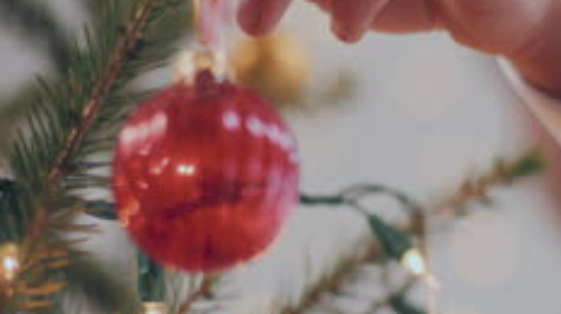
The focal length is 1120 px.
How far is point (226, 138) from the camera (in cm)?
32.6
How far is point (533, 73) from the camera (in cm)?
50.9
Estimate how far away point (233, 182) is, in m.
0.33
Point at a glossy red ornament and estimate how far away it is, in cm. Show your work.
Position in the image: (206, 175)
Endpoints: (187, 269), (221, 80)
Size in pixels = √((221 − 187)² + (269 − 80)²) = 192 px
True size ≈ 5.6 cm
Distance = focal length × true size ÷ size in pixels = 1120 × 5.6 ÷ 192 = 32.7 cm
